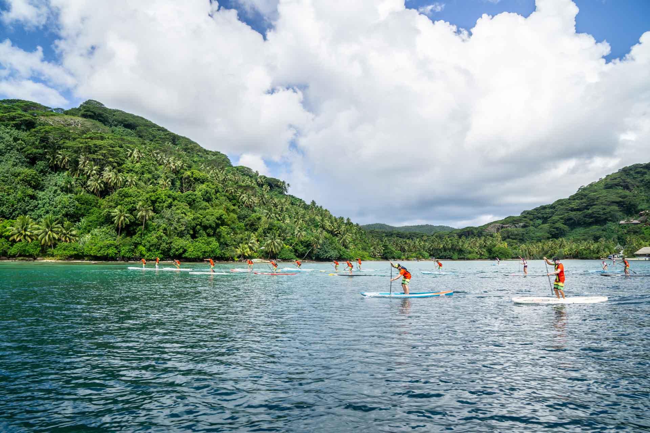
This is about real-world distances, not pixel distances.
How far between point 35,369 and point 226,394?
24.0 ft

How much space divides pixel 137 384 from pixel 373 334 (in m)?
10.4

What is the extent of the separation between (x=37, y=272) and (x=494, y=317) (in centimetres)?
6452

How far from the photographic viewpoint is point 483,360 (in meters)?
13.6

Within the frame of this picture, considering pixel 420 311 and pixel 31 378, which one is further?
pixel 420 311

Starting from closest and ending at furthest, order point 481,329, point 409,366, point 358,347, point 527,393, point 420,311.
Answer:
point 527,393 → point 409,366 → point 358,347 → point 481,329 → point 420,311

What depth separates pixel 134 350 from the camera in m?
14.8

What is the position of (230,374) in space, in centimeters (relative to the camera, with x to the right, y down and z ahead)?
(-309, 517, 1197)

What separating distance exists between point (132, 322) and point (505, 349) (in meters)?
19.0

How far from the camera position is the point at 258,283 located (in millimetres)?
48250

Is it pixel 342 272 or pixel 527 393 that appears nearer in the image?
pixel 527 393

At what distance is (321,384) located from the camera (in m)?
11.1

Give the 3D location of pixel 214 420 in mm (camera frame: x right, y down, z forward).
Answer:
(-2618, 4816, 8664)

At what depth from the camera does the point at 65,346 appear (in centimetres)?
1532

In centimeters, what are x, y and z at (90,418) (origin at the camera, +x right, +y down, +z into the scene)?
(-556, 480, 870)

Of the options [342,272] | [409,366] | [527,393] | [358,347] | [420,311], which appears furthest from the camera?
[342,272]

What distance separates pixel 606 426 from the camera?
8.40 metres

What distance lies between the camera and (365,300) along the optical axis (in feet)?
99.2

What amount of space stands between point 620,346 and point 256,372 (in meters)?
15.2

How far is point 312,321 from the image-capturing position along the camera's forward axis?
21422mm

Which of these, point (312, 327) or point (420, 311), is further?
point (420, 311)

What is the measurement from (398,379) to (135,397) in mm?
7650

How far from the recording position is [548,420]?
344 inches
